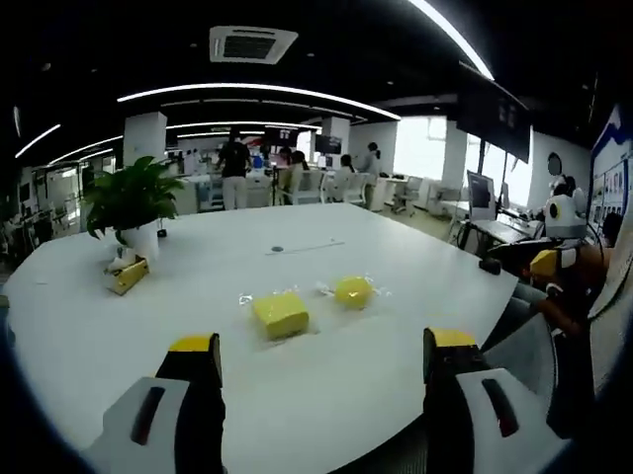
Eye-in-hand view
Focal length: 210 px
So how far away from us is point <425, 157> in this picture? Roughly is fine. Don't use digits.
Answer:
Four hundred ninety-one centimetres
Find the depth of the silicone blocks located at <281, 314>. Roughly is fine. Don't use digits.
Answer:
Thirty-four centimetres
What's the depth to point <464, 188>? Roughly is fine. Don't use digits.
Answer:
Four hundred five centimetres
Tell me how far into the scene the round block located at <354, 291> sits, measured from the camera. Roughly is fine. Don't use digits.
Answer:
Forty-three centimetres
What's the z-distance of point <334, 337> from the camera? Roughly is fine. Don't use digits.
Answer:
Thirty-five centimetres
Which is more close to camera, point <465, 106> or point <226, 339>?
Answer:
Point <226, 339>
